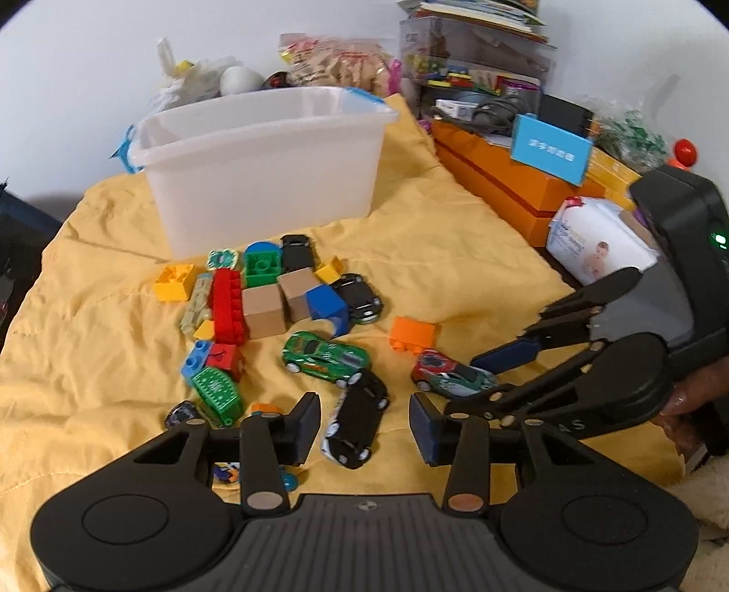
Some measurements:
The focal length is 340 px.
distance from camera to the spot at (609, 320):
6.0in.
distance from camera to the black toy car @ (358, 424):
7.4in.
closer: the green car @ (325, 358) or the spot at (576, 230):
The green car @ (325, 358).
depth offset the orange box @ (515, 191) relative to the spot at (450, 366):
6.5in.
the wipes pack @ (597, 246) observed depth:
12.2in.
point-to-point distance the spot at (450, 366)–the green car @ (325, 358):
3.4in.
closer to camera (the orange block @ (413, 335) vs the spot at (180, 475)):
The spot at (180, 475).
